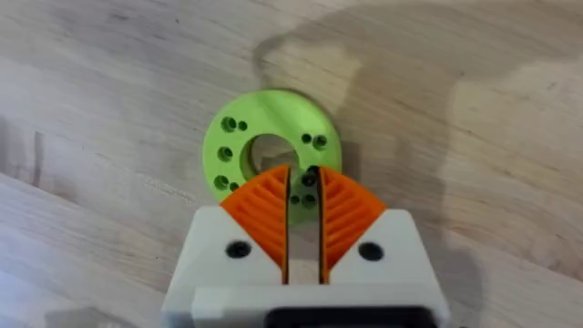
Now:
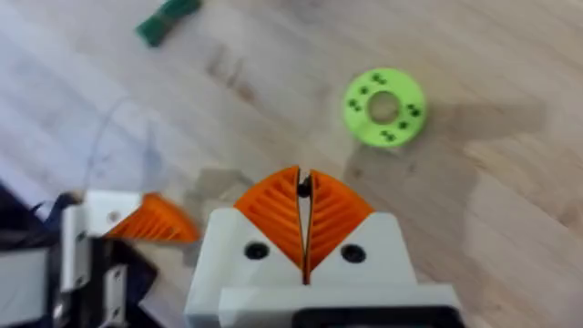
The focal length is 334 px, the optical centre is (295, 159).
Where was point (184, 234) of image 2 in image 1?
out of view
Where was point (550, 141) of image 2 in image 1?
[564, 166]
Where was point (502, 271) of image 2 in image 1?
out of view
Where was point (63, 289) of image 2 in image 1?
out of view
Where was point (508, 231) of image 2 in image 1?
[525, 316]
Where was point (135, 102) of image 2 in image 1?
out of view
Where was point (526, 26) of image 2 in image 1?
out of view
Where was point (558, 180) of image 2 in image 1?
out of view
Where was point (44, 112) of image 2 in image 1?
out of view
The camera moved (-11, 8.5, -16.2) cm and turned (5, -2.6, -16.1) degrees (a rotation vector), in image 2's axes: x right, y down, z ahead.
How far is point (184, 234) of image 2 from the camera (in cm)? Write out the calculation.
In image 1: out of view, so can't triangulate
Estimated depth ≈ 28.6 cm
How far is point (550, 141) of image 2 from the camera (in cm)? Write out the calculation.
In image 1: (564, 166)
Lens distortion: small
Without the rotation = (564, 166) rotated by (-5, 2.6, 16.1) degrees = (577, 277)
Parallax in y = 277 - 141 = 136 px
Pixels from centre = 277 - 159 = 118 px
Depth = (focal length · move down - pixels from centre · move ahead) / parallax = (334 · 8.5 - 118 · (-16.2)) / 136 = (2839 - (-1911.6)) / 136 = 4750.6 / 136 = 34.9 cm
